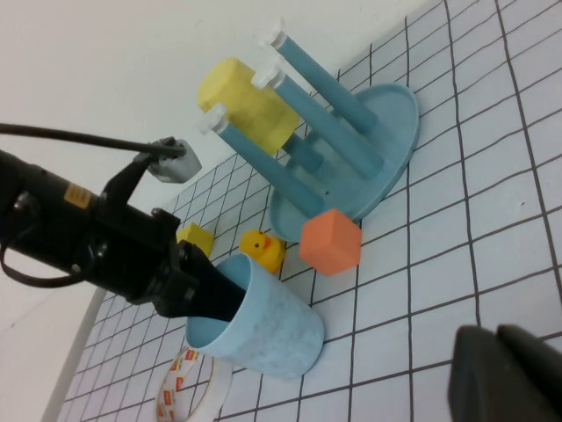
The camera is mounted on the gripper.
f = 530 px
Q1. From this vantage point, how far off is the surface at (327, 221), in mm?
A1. 386 mm

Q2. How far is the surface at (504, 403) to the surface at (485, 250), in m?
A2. 0.242 m

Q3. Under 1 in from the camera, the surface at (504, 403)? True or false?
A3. false

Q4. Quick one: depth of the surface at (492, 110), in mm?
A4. 365 mm

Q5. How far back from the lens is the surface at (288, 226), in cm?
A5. 48.2 cm

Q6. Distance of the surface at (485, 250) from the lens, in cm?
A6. 31.0 cm

